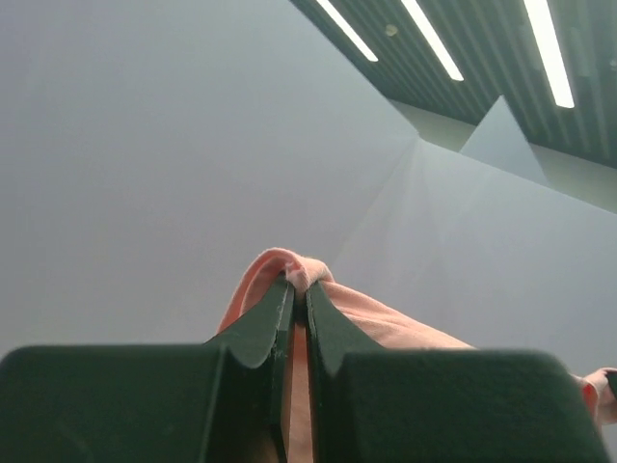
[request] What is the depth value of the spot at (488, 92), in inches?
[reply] I'd say 123.5 inches.
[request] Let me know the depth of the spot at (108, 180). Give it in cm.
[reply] About 68.1 centimetres.
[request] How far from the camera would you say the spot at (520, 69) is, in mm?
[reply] 2737 millimetres from the camera.
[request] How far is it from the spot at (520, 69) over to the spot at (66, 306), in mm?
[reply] ~3178 millimetres
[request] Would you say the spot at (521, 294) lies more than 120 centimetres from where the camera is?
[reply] No.
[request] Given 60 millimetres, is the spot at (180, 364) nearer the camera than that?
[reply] Yes.
